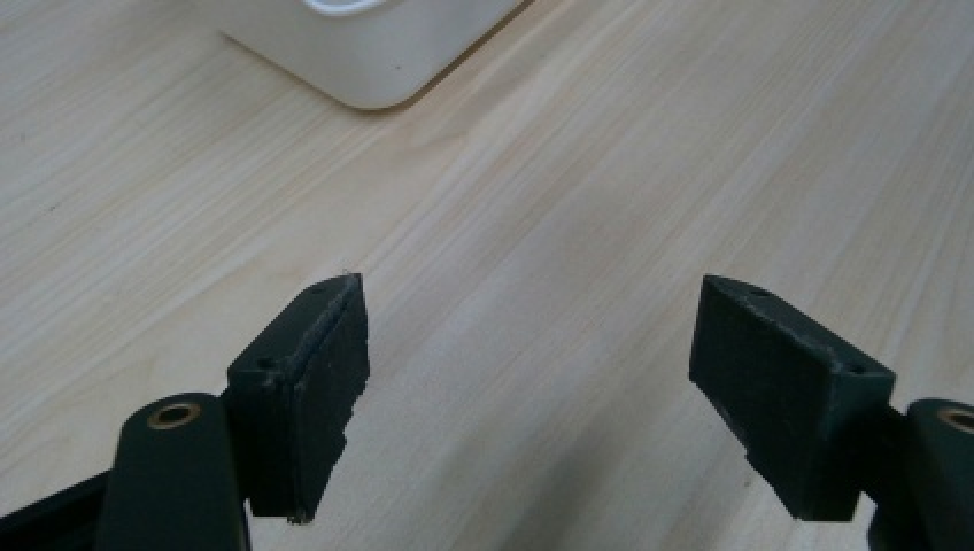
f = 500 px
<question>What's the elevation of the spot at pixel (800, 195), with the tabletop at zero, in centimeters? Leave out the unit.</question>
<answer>0.0</answer>
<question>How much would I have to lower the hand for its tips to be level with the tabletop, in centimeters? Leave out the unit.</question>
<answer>3.9</answer>
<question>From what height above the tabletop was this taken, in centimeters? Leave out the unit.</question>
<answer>14.3</answer>
